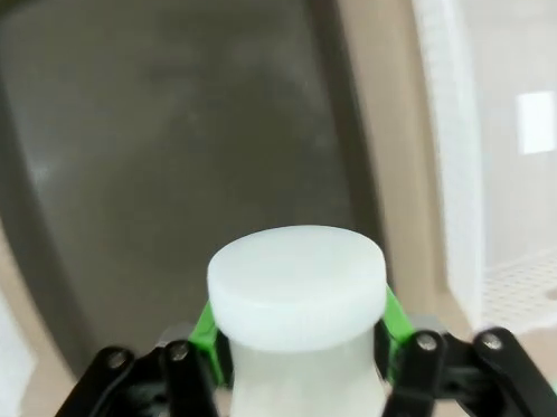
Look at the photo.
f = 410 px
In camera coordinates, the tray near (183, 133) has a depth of 11 inches.
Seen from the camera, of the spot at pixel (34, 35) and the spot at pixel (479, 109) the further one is the spot at pixel (479, 109).
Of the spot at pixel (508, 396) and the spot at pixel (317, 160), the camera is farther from the spot at pixel (317, 160).
